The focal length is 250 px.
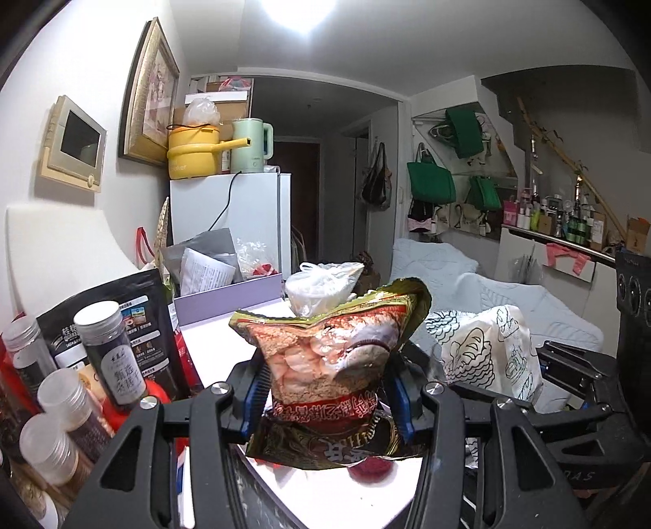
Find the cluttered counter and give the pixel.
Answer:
(407, 488)

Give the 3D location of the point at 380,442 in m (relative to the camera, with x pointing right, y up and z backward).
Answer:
(0.023, -0.067, -0.083)

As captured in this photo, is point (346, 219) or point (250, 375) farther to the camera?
point (346, 219)

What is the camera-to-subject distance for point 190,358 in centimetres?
36.4

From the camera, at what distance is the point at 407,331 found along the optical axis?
3.76 inches

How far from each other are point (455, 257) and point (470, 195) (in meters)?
1.77

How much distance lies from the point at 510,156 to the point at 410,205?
0.96 m

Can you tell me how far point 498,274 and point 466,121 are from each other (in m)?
1.43

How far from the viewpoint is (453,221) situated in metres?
2.20

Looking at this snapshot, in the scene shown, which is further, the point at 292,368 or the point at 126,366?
the point at 126,366

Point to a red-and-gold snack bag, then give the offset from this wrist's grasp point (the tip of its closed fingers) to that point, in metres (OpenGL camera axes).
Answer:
[332,358], offset (0.003, 0.009, 0.056)

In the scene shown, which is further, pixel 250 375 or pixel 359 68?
pixel 359 68

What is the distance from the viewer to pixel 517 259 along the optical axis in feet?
4.36

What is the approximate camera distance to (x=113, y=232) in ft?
1.60

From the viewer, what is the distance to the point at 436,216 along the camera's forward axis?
1.98 meters

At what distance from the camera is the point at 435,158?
6.349ft

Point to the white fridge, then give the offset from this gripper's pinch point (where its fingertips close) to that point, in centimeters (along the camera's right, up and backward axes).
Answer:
(244, 220), offset (-32.5, 26.0, -84.4)

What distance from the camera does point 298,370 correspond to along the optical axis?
7.4 cm

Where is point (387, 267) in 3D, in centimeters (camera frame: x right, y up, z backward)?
(61.3, 7.8, -236.0)

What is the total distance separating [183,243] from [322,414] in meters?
0.59
